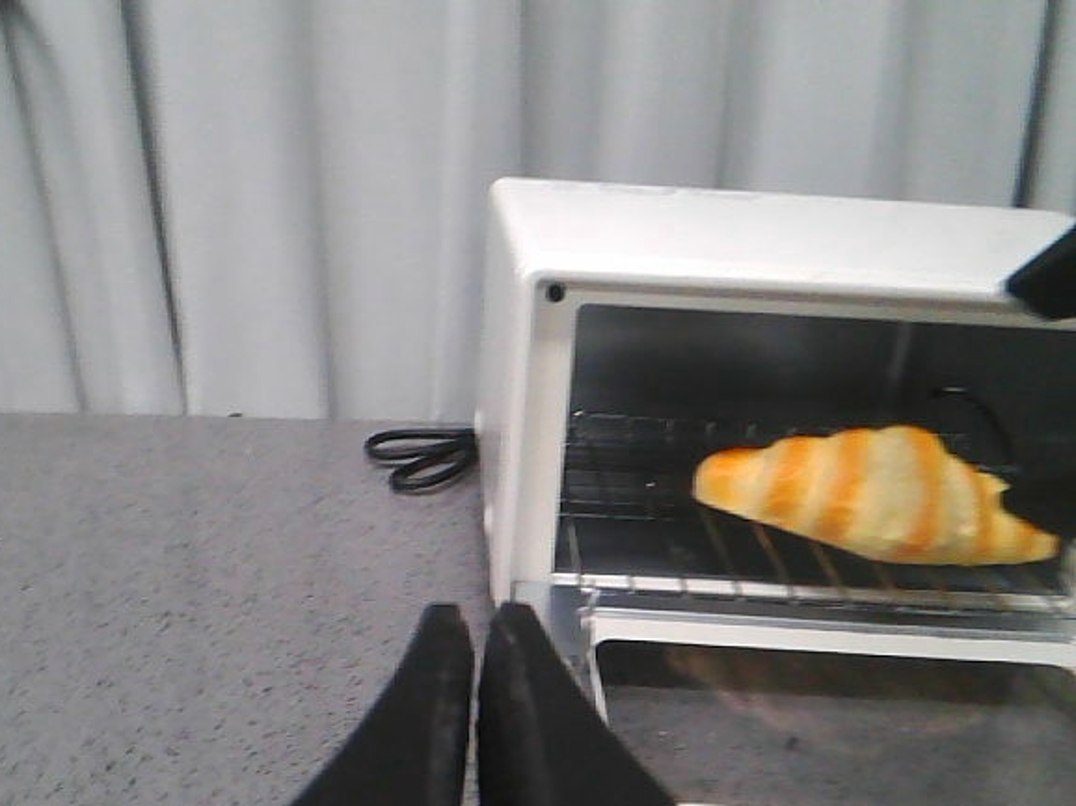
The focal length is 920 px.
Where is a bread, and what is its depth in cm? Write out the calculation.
Location: (883, 494)
Opposite edges: (875, 558), (879, 430)
Apparent size = sqrt((879 - 875)^2 + (558 - 430)^2) = 128 px
Physical size: about 5.8 cm
Depth = focal length * physical size / apparent size = 920 * 5.8 / 128 = 41.7 cm
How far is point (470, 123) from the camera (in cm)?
62.3
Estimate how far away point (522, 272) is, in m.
0.373
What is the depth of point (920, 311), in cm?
38.6
